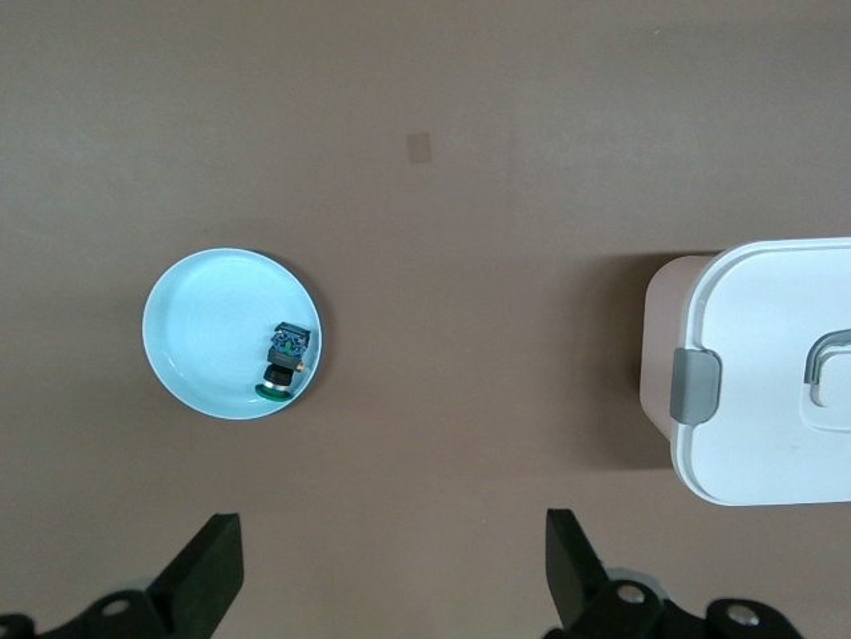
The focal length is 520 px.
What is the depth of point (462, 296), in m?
0.555
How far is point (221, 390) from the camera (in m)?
0.563
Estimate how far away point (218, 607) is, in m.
0.133
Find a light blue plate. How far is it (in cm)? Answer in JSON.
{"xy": [200, 321], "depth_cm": 54.7}
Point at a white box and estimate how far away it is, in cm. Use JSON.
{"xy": [778, 381], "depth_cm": 42.9}
